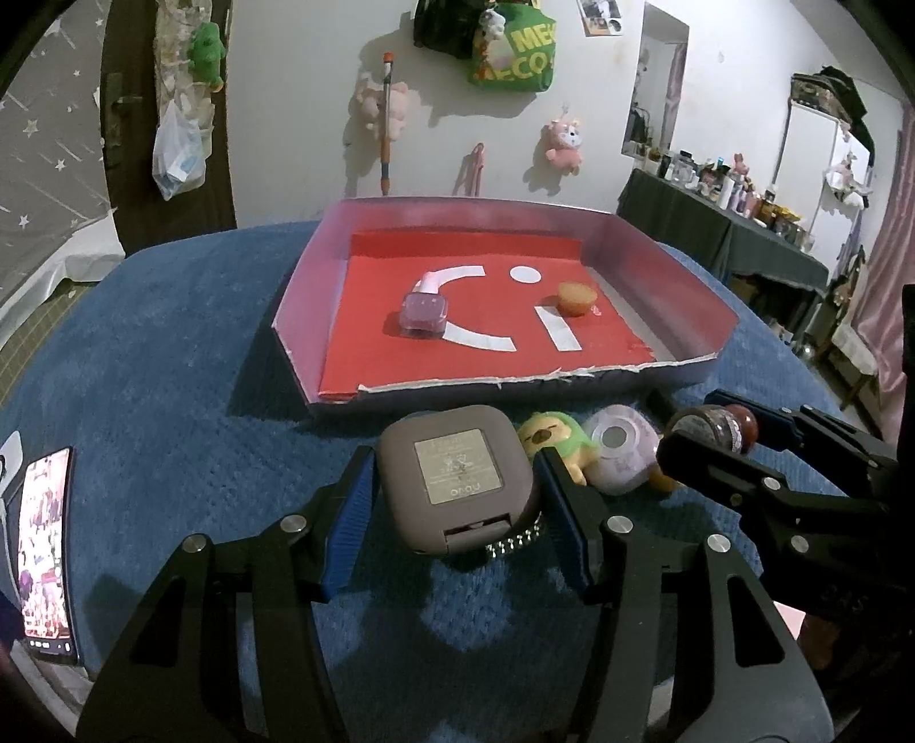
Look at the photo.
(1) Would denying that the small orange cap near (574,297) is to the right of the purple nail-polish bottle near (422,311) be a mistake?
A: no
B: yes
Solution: B
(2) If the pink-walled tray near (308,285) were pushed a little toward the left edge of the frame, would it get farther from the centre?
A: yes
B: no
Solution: A
